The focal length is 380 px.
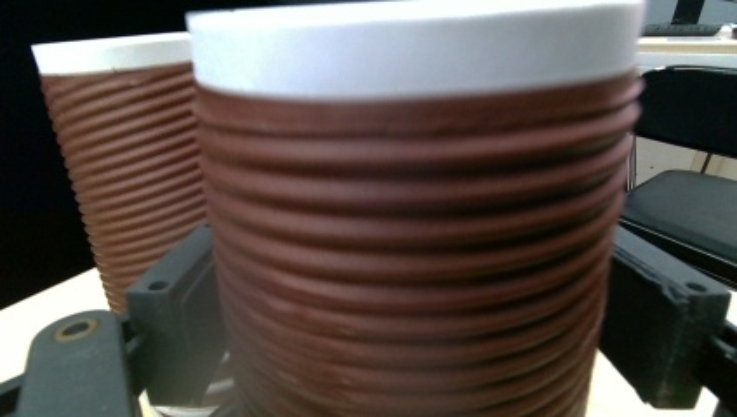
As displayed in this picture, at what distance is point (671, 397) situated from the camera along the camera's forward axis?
67 millimetres

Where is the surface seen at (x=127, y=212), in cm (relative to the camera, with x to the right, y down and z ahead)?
(-7.8, 0.2, 12.2)

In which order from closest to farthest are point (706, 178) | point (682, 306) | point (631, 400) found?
1. point (682, 306)
2. point (631, 400)
3. point (706, 178)

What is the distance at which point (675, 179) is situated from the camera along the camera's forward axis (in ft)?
3.34

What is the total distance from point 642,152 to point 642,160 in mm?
30

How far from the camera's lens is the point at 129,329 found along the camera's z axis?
0.221 ft

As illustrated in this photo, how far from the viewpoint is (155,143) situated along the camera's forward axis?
0.12 metres

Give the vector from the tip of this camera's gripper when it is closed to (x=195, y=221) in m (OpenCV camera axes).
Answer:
(-0.066, -0.002, 0.012)

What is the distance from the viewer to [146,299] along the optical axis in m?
0.07

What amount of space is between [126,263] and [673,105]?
96.4cm

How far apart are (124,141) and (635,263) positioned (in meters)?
0.14

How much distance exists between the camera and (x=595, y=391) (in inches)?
10.61

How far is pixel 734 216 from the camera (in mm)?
836

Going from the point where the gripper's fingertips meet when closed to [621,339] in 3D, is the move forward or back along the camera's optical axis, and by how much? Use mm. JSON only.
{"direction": "back", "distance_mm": 38}

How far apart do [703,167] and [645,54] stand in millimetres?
388

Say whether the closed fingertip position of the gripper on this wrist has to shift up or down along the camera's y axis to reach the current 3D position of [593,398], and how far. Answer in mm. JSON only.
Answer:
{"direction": "down", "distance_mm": 128}

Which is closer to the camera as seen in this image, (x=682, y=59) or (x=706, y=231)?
(x=706, y=231)

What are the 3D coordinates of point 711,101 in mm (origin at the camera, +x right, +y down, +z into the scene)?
(641, -199, 700)

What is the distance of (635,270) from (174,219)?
0.13 m

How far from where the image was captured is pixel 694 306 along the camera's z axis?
0.06 m

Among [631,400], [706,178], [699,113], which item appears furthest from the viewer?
[706,178]

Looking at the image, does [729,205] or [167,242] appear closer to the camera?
[167,242]

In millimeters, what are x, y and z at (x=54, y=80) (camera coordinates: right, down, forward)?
(-93, -38, 111)

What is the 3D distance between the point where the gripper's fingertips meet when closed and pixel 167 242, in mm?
74

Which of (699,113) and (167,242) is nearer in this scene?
(167,242)

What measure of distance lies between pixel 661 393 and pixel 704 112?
0.91 m

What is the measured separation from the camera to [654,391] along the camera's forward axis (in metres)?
0.07
